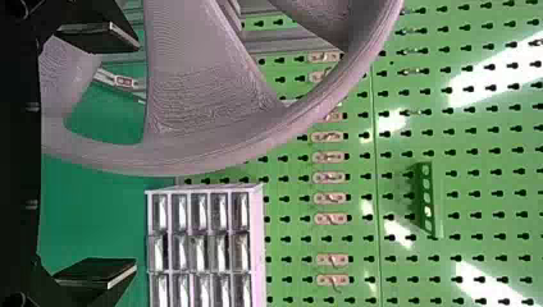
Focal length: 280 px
Along the camera's viewing axis, the surface at [400, 120] is 66.5 cm out.
As far as I can tell, the surface at [460, 119] is 65.1 cm from the camera.
The photo places the surface at [71, 125] at a depth of 39.4 cm.
The surface at [453, 47] is at a depth of 65.8 cm.
The surface at [135, 109] sits 54.6 cm from the camera.
The direct distance between the surface at [246, 262] and the surface at [393, 152] works out to 42.5 cm.
